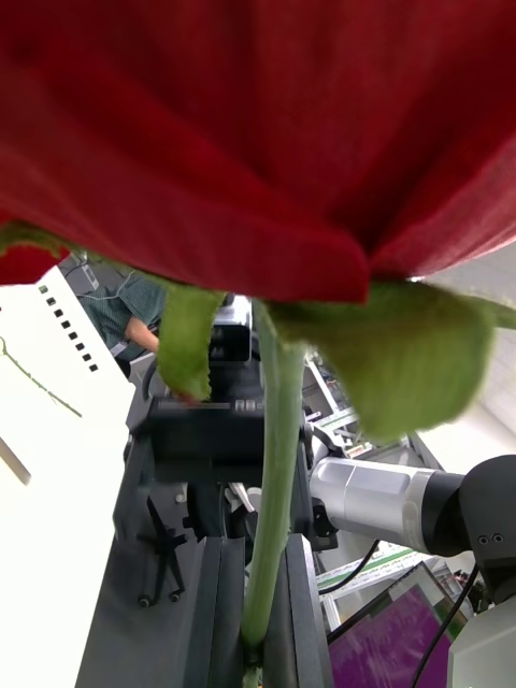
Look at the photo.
**Question:** Determine whether the point at (137,624) is positioned farther from the camera than the point at (38,559).
**Answer:** yes

**Question:** Compared with the point at (167,635), is the point at (403,598) closer to the camera?
**Answer:** yes

**Question:** which is deeper the point at (345,657) or the point at (26,375)
**Answer:** the point at (345,657)

**Question:** Work out how far the point at (403,598) is from the point at (38,559).
**Answer:** 1.36 m

**Question:** From the camera, how far is the point at (122,557)?
**Answer:** 2.15 m

**Question:** Distance between the point at (26,375) and the point at (122,557) please
**Answer:** 1.79 m

**Question:** what is distance between the point at (345,657) and the point at (137,624)
**Answer:** 1.12 m

